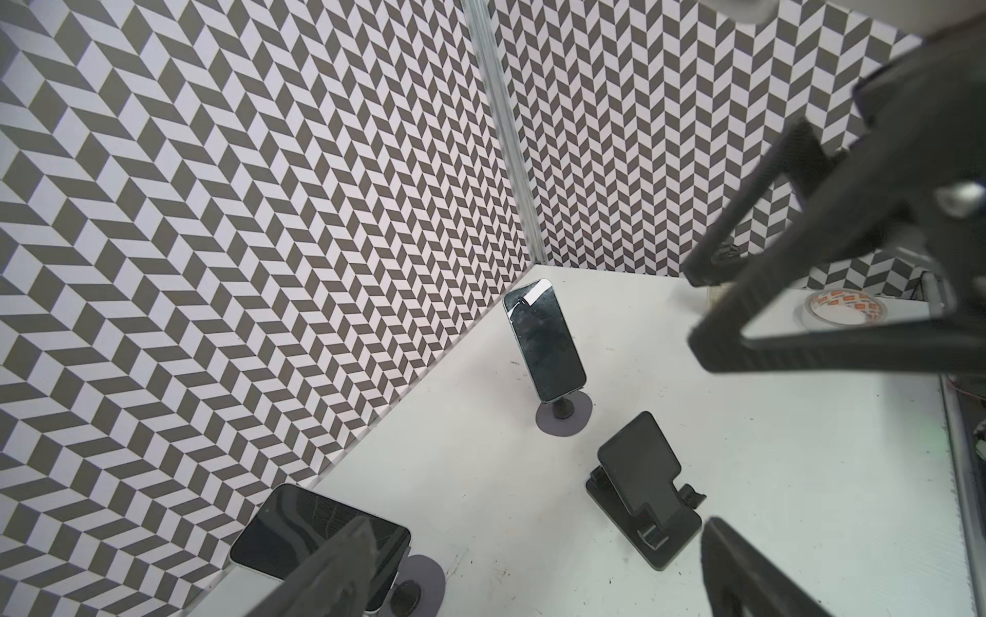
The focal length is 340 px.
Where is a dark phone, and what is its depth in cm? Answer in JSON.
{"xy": [532, 307], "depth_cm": 46.2}
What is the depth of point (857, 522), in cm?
32.8
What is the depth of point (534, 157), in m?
0.78
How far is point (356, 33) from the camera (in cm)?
51.1
